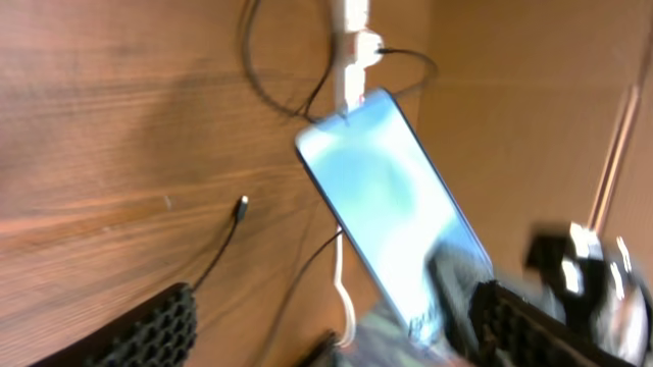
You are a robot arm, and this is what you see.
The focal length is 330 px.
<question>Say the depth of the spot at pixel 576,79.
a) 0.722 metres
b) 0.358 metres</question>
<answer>a</answer>
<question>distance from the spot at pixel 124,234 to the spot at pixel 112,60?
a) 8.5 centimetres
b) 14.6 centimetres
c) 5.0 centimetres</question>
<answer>b</answer>
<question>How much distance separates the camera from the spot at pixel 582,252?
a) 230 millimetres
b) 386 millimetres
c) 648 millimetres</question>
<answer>a</answer>
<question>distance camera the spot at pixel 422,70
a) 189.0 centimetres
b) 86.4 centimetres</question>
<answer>b</answer>
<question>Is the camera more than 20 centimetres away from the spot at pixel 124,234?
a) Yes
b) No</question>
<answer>a</answer>
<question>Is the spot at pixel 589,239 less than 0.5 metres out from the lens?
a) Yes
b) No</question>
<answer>a</answer>
